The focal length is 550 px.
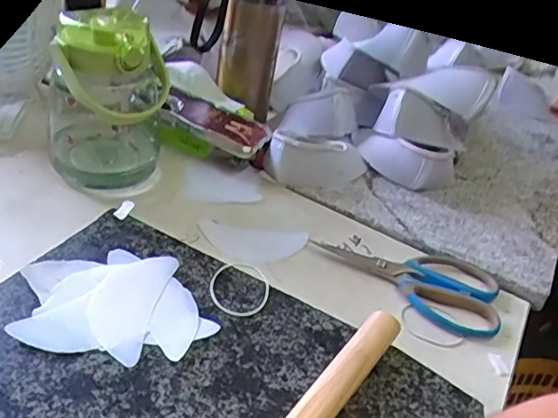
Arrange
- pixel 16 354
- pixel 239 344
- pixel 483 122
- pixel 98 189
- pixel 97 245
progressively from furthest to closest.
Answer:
pixel 483 122
pixel 98 189
pixel 97 245
pixel 239 344
pixel 16 354

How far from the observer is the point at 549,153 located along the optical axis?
84.5 cm

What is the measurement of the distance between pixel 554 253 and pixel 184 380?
430 mm

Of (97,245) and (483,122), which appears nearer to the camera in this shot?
(97,245)

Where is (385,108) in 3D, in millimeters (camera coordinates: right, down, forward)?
(138, -131, 721)

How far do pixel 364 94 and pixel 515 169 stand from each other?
0.774 ft

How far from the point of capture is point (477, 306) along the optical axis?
1.728ft

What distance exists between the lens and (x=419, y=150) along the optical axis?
65.7 cm

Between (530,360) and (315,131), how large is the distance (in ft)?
2.270

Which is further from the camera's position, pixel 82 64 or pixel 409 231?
pixel 409 231

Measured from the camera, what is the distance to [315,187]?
65.0cm

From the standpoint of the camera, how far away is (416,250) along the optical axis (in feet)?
1.951

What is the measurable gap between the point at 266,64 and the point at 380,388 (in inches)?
19.22

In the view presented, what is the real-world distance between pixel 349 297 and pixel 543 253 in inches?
9.28

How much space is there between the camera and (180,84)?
73.0cm

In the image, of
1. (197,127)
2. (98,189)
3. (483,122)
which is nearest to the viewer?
(98,189)

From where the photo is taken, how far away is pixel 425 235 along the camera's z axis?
613mm

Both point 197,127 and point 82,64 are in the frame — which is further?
point 197,127

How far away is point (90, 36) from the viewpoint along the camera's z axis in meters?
0.511

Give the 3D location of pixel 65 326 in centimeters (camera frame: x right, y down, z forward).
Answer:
(-15.9, 8.8, 40.4)

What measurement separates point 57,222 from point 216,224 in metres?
0.157

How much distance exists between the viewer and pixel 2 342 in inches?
15.26

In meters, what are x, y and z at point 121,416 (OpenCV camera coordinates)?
(-0.104, 0.138, 0.359)
